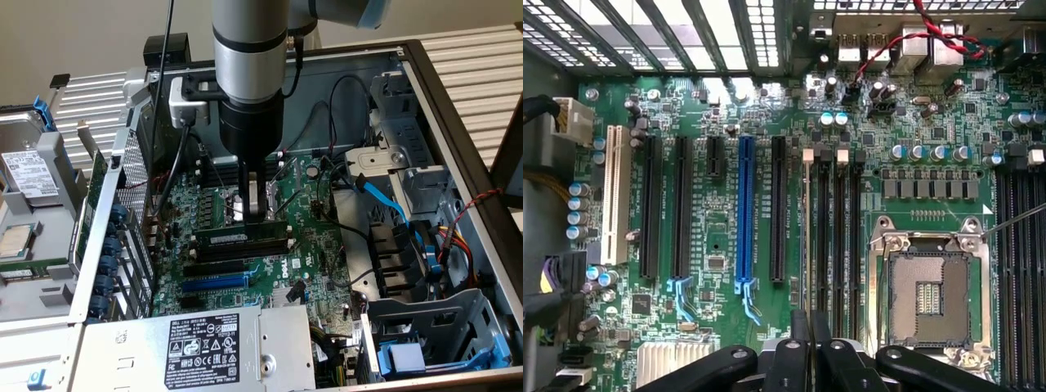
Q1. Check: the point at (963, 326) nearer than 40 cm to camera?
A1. yep

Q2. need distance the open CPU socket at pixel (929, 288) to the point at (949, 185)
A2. 6.6 cm

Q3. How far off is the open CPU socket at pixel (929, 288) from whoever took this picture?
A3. 20.1 cm

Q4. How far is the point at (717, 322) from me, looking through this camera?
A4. 20.3 cm

